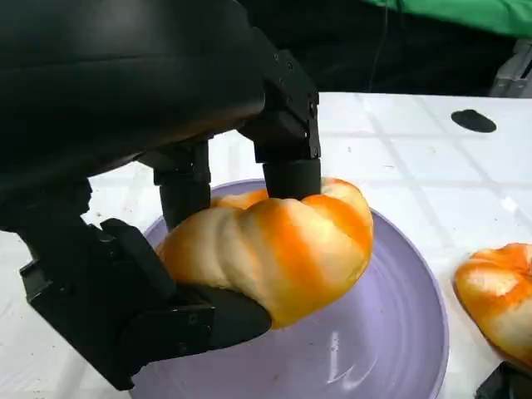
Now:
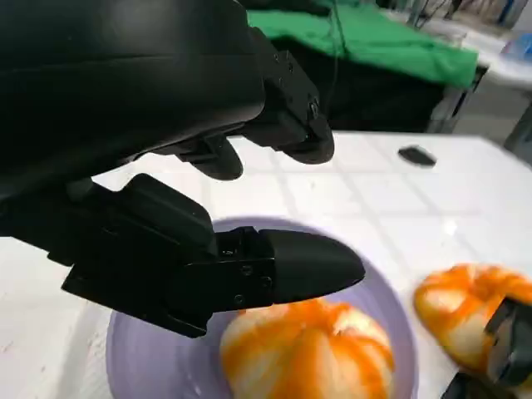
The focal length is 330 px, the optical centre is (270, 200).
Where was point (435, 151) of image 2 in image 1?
[495, 117]
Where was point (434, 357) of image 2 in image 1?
[473, 345]
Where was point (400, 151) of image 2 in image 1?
[453, 115]
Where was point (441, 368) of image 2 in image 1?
[483, 357]
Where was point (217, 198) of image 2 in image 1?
[244, 160]
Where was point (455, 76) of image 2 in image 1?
[529, 25]
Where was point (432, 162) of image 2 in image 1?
[491, 128]
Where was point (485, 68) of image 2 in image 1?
out of view
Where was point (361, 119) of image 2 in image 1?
[411, 81]
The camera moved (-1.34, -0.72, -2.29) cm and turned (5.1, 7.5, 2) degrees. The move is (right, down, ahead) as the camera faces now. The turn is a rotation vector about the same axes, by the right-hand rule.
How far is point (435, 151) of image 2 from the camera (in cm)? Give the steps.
In image 1: (495, 117)
Lens distortion: small
Corrected for the turn = (495, 117) rotated by (-5.1, -7.5, -2) degrees = (431, 146)
Shift in y = 146 − 151 = -5 px, too small to triangulate
Estimated depth ≈ 50.5 cm
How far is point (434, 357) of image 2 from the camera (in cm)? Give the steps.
In image 1: (473, 345)
Lens distortion: small
Corrected for the turn = (473, 345) rotated by (-5.1, -7.5, -2) degrees = (430, 363)
Shift in y = 363 − 357 = 6 px, too small to triangulate
Estimated depth ≈ 22.5 cm
